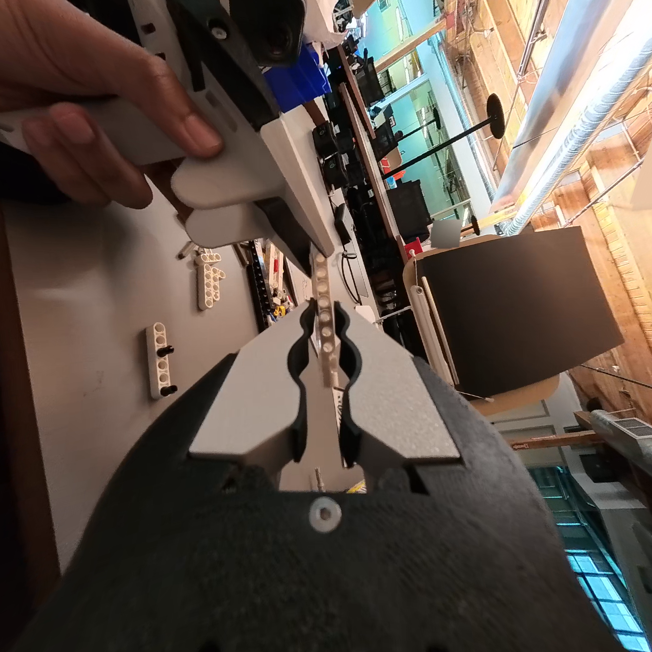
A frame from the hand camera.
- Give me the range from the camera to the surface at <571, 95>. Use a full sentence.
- In camera coordinates, the surface at <571, 95> has a depth of 304 centimeters.
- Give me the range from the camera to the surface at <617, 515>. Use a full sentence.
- In camera coordinates, the surface at <617, 515> has a depth of 477 centimeters.
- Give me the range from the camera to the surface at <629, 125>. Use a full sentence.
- In camera coordinates, the surface at <629, 125> has a depth of 321 centimeters.
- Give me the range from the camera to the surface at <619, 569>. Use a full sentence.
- In camera coordinates, the surface at <619, 569> has a depth of 499 centimeters.
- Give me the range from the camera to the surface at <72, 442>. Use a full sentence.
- In camera coordinates, the surface at <72, 442> has a depth of 13 centimeters.
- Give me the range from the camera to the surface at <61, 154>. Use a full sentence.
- In camera coordinates, the surface at <61, 154> has a depth of 12 centimeters.
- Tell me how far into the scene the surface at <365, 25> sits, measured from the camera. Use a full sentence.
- From the look of it, the surface at <365, 25> is 465 centimeters from the camera.
